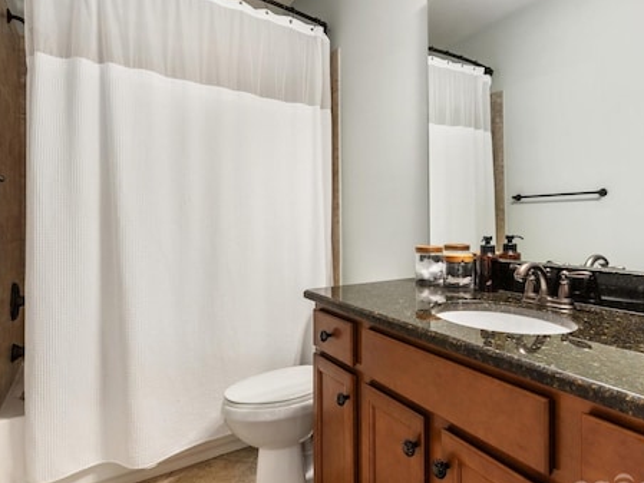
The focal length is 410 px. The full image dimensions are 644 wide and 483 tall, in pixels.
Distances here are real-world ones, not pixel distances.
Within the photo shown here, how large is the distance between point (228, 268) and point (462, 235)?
1.15 metres

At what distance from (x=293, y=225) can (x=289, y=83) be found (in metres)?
0.77

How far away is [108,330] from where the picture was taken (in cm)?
188

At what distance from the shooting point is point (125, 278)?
1858mm

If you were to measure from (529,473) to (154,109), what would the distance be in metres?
1.93

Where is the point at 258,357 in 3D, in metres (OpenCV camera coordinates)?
(-0.31, 0.59, 2.19)

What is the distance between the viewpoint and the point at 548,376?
630mm

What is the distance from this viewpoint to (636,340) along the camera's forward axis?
772mm

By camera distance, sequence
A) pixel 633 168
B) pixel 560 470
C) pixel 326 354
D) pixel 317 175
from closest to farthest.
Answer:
pixel 560 470
pixel 633 168
pixel 326 354
pixel 317 175

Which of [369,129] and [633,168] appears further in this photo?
[369,129]

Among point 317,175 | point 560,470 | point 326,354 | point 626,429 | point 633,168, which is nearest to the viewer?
point 626,429

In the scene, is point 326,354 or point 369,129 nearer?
point 326,354

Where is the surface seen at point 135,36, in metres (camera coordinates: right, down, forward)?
(-0.81, -0.91, 1.87)

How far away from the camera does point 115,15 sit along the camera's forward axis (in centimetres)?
183

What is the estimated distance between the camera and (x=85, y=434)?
184 centimetres

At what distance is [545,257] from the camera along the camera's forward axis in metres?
1.30

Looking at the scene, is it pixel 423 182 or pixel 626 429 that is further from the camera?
pixel 423 182

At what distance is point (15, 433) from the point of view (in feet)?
5.96

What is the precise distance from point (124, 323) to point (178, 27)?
1.36m

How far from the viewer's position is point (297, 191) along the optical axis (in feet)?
7.34

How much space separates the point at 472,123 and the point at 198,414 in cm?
180

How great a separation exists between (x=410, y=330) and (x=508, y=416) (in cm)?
28

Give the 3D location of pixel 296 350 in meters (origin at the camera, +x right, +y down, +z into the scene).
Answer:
(-0.13, 0.59, 2.28)
